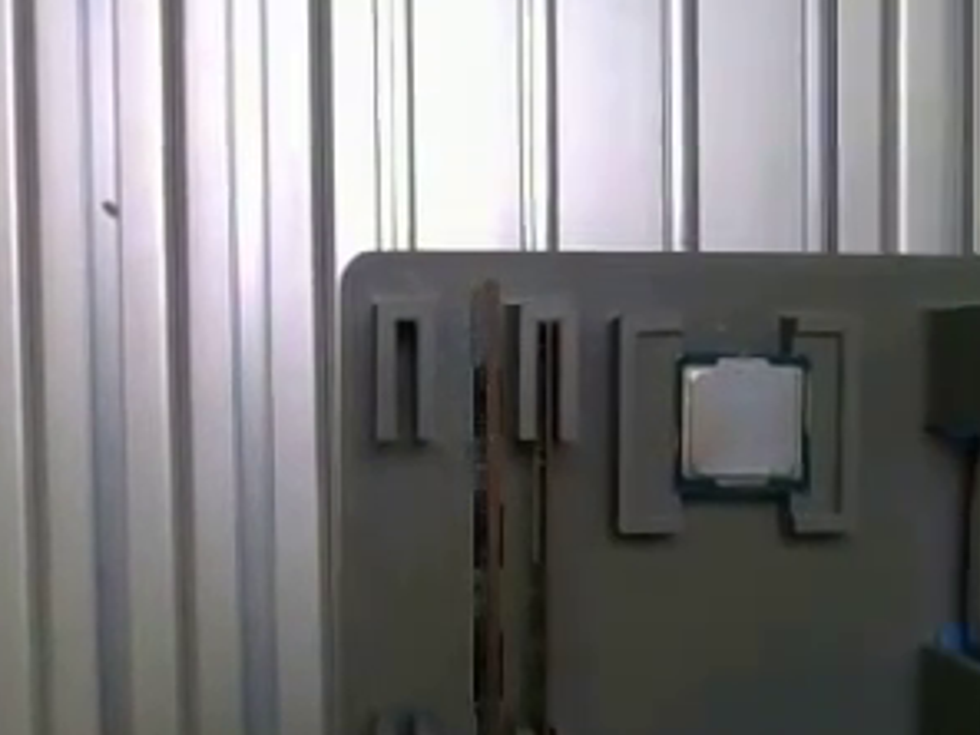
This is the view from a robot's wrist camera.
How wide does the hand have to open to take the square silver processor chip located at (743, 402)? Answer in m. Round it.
0.03
